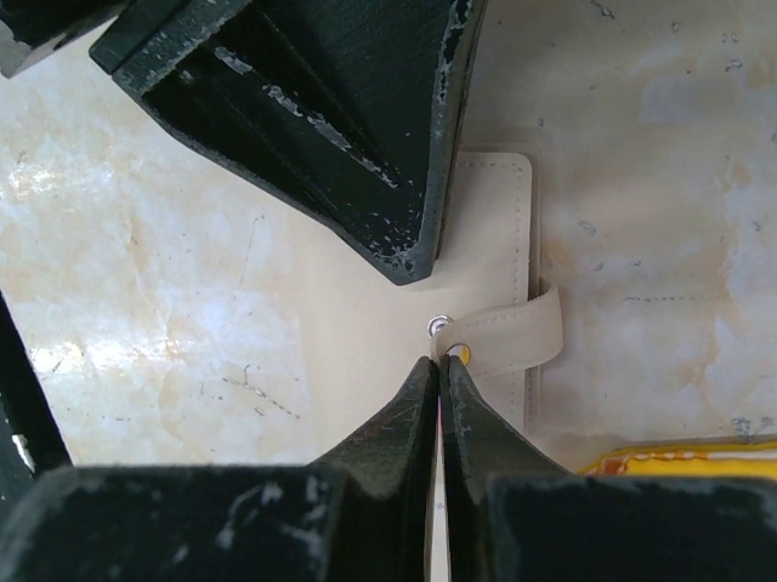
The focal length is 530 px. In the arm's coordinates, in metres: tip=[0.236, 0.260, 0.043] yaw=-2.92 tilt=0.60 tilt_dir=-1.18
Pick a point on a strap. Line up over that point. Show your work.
Strap: pixel (509, 338)
Going straight down, the gripper lands at: (452, 329)
Gap right in the picture ≈ 0.019 m
Gap up in the picture ≈ 0.006 m
Picture right, in the arm's axes = (cos(yaw), sin(yaw)) = (cos(-2.92), sin(-2.92)) = (-0.976, -0.220)
Picture up, in the arm's axes = (-sin(yaw), cos(yaw)) = (0.220, -0.976)
Move = gap right · picture right + gap up · picture up = 0.019 · (-0.976, -0.220) + 0.006 · (0.220, -0.976) = (-0.017, -0.010) m
Goal = tip + move = (0.236, 0.260) + (-0.017, -0.010) = (0.219, 0.250) m
Length of the move = √((-0.017)² + (-0.010)²) = 0.01972 m
Already lined up (within 0.02 m)? 0.01972 < 0.02, so yes
